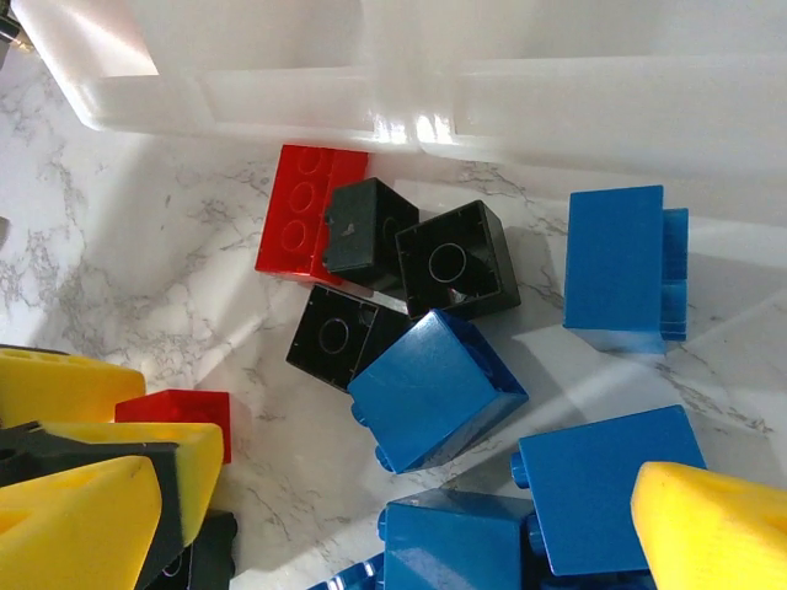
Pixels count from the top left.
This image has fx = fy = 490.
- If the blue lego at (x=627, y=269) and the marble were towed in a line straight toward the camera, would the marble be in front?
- No
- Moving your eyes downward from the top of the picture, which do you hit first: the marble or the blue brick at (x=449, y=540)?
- The marble
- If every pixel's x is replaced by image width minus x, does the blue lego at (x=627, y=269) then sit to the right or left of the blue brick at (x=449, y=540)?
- Left
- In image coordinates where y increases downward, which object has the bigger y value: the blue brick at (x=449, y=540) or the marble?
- The blue brick
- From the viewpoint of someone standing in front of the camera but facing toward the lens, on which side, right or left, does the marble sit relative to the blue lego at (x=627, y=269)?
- Right
